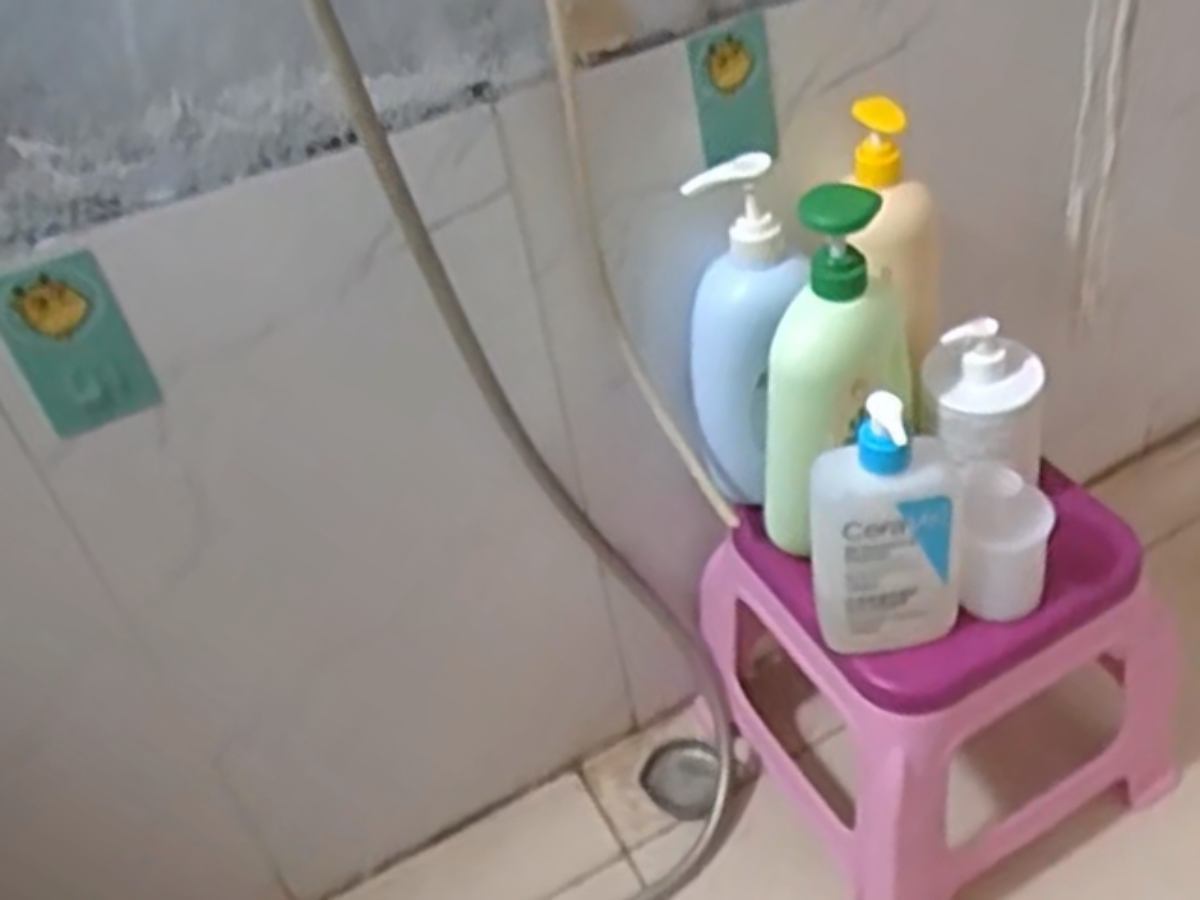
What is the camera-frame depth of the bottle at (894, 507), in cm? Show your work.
Opposite edges: (880, 389), (880, 653)
Actual size across the line of sight ~ 16.7 cm
Size in pixels = 653 - 389 = 264 px
Focal length ~ 1250 px
Depth = focal length * actual size / size in pixels = 1250 * 16.7 / 264 = 79.1 cm
